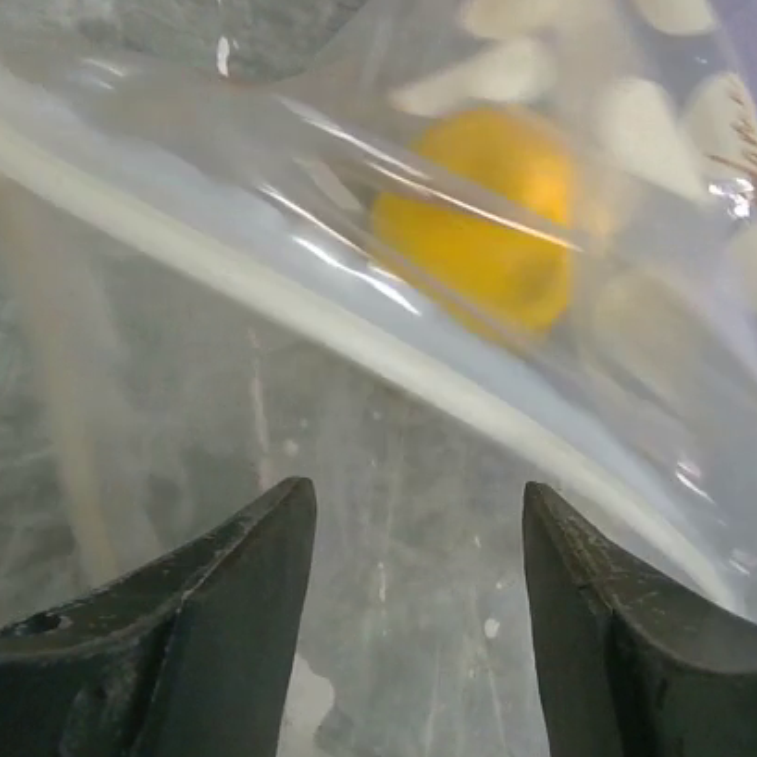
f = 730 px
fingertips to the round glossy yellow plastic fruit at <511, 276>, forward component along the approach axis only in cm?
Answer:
10 centimeters.
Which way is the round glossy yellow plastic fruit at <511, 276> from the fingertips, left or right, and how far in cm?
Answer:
Right 2 centimeters.
